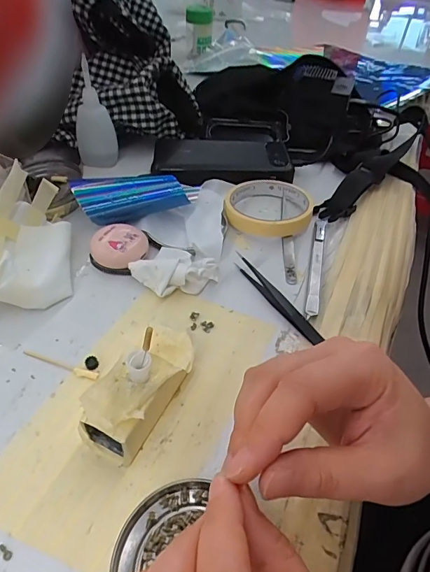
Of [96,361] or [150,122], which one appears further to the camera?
[150,122]

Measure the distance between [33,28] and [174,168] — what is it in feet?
0.778

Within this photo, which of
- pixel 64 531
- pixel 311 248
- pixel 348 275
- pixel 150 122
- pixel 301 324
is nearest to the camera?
pixel 64 531

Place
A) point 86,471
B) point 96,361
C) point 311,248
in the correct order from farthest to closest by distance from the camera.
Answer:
point 311,248 → point 96,361 → point 86,471

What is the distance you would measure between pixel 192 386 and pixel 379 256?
0.220 metres

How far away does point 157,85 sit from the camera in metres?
0.480

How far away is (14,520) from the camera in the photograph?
8.43 inches

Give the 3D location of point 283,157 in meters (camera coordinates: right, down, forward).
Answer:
(0.079, -0.147, 0.460)

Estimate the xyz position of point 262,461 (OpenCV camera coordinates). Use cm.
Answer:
(1.8, 6.7, 15.3)

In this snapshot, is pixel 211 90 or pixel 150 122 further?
pixel 211 90

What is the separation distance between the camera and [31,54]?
19.14 inches

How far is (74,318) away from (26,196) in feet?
0.409

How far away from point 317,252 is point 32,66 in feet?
1.367

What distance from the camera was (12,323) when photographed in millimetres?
305

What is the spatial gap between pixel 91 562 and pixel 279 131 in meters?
0.490

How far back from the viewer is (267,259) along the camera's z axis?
0.370 metres

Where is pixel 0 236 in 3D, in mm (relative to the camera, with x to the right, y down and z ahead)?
(-170, -39, 319)

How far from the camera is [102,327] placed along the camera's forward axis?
0.309 metres

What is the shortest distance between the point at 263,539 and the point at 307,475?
0.093 ft

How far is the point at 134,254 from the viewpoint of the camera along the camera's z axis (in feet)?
1.122

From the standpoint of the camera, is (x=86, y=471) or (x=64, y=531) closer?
(x=64, y=531)

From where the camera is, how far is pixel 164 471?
23.6 cm

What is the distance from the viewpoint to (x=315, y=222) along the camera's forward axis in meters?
0.411
